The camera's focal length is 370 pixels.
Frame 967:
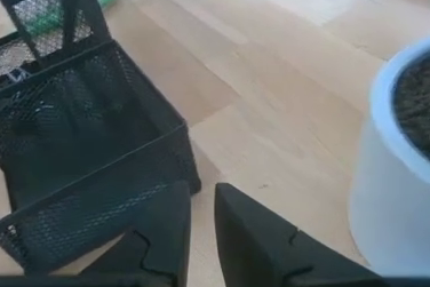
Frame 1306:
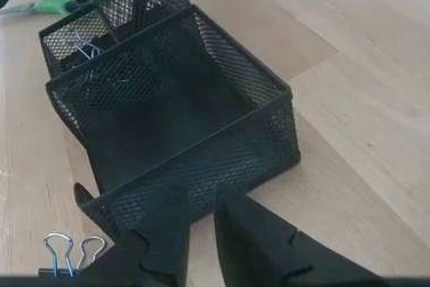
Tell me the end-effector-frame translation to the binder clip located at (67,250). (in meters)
Left: 0.068m, down: 0.073m and forward: 0.077m
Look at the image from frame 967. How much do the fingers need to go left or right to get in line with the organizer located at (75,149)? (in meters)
Left: 0.076m
